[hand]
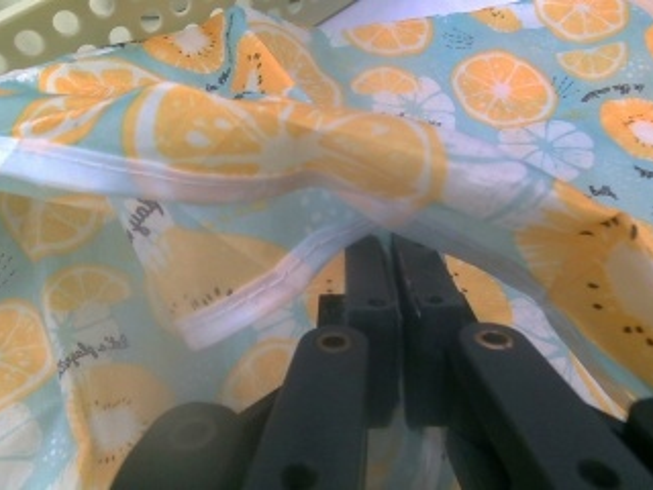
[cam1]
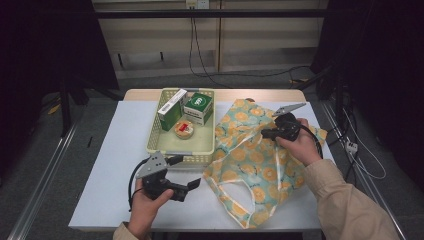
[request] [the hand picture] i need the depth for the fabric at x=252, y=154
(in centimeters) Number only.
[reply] 9.9
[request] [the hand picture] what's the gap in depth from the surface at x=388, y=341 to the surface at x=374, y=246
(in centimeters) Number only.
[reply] 2.5
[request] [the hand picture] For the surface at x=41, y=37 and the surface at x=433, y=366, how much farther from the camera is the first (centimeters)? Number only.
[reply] 8.4
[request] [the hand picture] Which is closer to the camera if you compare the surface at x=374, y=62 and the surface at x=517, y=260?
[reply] surface at x=517, y=260
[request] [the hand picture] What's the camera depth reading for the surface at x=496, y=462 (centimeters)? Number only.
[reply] 6.1
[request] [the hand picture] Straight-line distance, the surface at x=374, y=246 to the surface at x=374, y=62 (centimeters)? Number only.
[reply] 14.6
